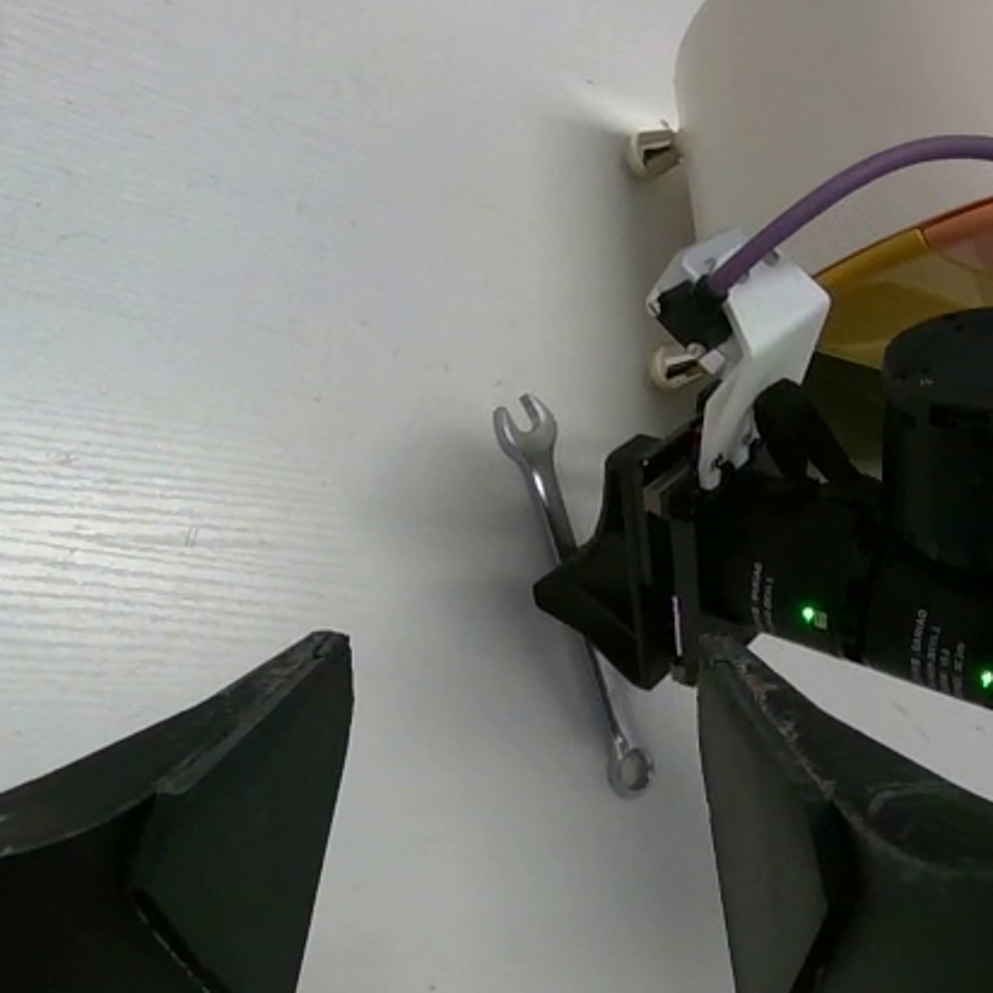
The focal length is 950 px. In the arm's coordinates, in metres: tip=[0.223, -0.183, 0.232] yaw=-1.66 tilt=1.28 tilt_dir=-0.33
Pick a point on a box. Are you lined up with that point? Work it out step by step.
Box: pixel (936, 104)
Spot straight below the gripper: (137, 754)
Gap right in the picture ≈ 0.193 m
Gap up in the picture ≈ 0.231 m
Picture right, in the arm's axes = (cos(yaw), sin(yaw)) = (cos(-1.66), sin(-1.66)) = (-0.089, -0.996)
Picture up, in the arm's axes = (-sin(yaw), cos(yaw)) = (0.996, -0.089)
Move = gap right * picture right + gap up * picture up = 0.193 * (-0.089, -0.996) + 0.231 * (0.996, -0.089) = (0.213, -0.213) m
Target = tip + move = (0.223, -0.183) + (0.213, -0.213) = (0.436, -0.396) m
Distance to move = sqrt(0.213^2 + (-0.213)^2) = 0.301 m
Lined up (within 0.02 m)? 0.301 >= 0.02, so no
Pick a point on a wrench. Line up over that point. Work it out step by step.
Wrench: pixel (545, 476)
Spot straight below the gripper: (137, 754)
Gap right in the picture ≈ 0.160 m
Gap up in the picture ≈ 0.136 m
Picture right, in the arm's axes = (cos(yaw), sin(yaw)) = (cos(-1.66), sin(-1.66)) = (-0.089, -0.996)
Picture up, in the arm's axes = (-sin(yaw), cos(yaw)) = (0.996, -0.089)
Move = gap right * picture right + gap up * picture up = 0.160 * (-0.089, -0.996) + 0.136 * (0.996, -0.089) = (0.121, -0.171) m
Target = tip + move = (0.223, -0.183) + (0.121, -0.171) = (0.344, -0.354) m
Distance to move = sqrt(0.121^2 + (-0.171)^2) = 0.209 m
Lined up before moving (within 0.02 m)? 0.209 >= 0.02, so no
